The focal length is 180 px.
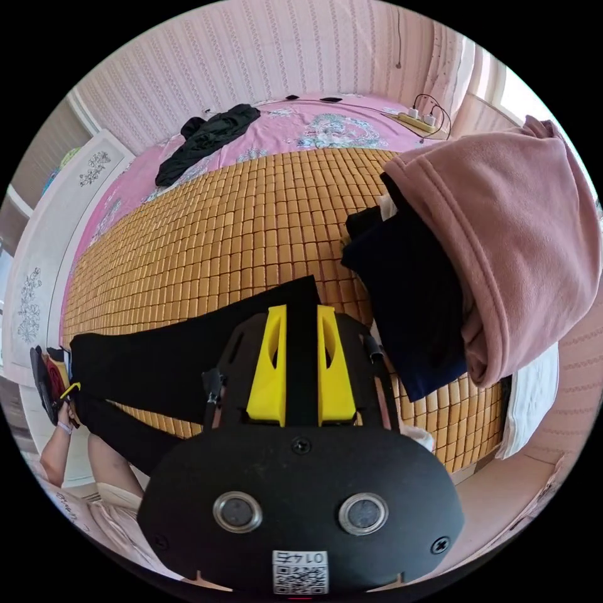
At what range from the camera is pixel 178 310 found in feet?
1.01

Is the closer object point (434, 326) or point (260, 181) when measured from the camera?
point (434, 326)

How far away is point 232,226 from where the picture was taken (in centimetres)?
34.4

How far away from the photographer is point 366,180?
1.139 ft

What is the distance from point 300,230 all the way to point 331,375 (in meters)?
0.31

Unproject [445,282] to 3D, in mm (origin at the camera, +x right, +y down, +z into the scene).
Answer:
(132, -23, 130)

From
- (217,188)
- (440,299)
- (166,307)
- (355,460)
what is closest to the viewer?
(355,460)

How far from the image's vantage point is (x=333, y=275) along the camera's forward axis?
290 millimetres

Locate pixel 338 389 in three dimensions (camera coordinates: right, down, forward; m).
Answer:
(0.015, 0.033, 0.066)

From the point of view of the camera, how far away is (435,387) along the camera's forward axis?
0.588 ft

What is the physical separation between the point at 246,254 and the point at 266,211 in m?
0.11

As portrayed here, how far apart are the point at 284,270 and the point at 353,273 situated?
119 mm

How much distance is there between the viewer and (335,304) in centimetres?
27.6

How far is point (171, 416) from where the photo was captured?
246mm

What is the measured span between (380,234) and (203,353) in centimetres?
32.2

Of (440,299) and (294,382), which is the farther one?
(294,382)

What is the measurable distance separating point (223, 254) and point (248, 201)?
0.487 ft

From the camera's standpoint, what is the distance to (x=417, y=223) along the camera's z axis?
5.52 inches

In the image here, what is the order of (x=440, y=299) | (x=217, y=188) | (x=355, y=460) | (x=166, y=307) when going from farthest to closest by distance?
1. (x=217, y=188)
2. (x=166, y=307)
3. (x=440, y=299)
4. (x=355, y=460)

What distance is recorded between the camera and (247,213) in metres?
0.34

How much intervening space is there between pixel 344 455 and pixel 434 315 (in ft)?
0.57

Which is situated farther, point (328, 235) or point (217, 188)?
point (217, 188)

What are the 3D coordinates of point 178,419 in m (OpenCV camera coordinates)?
(-0.239, 0.215, 0.245)
